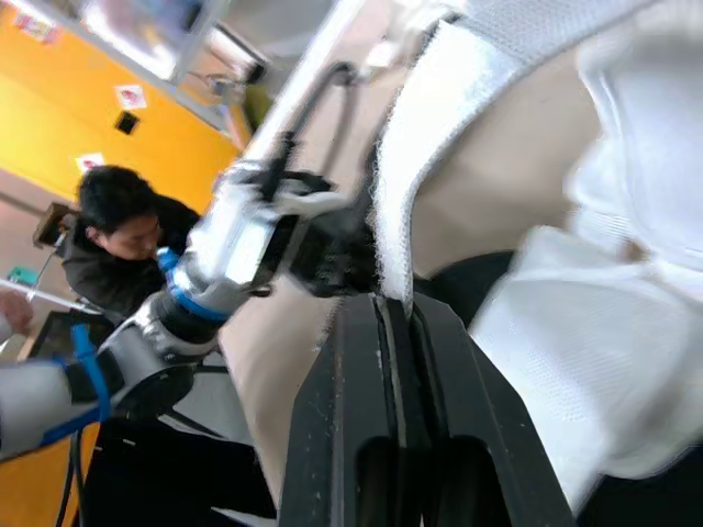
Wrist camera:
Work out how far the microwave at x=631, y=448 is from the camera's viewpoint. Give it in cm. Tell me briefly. I can't find the microwave in this picture.
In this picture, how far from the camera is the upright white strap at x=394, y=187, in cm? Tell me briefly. The depth of the upright white strap at x=394, y=187 is 7.8 cm.
